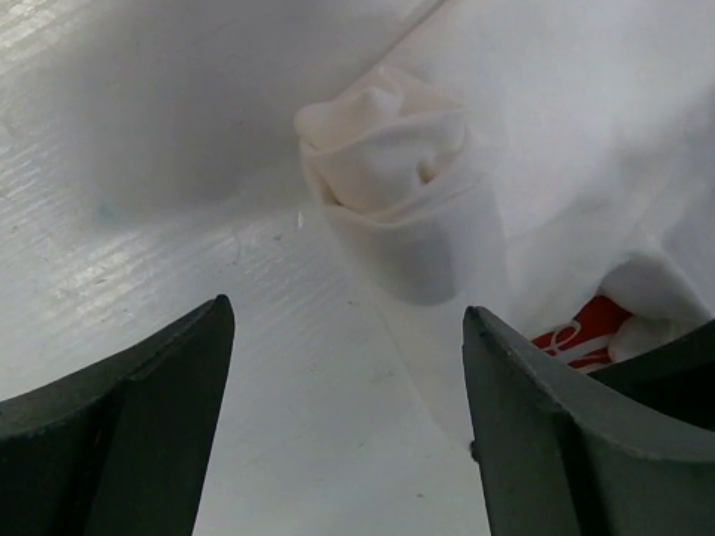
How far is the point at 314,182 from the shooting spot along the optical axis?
17.3cm

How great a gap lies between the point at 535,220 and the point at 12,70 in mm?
172

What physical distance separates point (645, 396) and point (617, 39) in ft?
0.42

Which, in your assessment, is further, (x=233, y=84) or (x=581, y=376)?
(x=233, y=84)

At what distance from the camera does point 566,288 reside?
0.779 feet

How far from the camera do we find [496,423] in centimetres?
11.3

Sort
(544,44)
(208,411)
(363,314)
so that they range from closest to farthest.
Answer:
(208,411) < (544,44) < (363,314)

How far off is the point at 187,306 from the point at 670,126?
19.0cm

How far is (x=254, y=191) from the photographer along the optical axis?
0.18 metres

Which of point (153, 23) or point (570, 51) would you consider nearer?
point (153, 23)

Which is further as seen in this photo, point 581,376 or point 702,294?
point 702,294

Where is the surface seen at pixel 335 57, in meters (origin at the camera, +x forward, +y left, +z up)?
(0.173, 0.007, 0.063)

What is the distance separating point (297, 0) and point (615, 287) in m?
0.17

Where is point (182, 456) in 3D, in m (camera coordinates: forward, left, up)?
(0.115, 0.034, -0.036)

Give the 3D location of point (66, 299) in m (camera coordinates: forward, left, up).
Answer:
(0.178, 0.088, -0.009)

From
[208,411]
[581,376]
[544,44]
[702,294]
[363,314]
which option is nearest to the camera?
[581,376]

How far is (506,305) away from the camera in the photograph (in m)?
0.23

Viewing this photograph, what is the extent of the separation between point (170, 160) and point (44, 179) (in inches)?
1.34

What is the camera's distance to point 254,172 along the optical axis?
18.0 cm

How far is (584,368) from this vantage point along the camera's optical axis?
267 millimetres

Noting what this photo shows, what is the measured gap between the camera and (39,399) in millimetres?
86

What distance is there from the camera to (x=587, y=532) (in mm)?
66

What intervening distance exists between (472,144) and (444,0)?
45mm
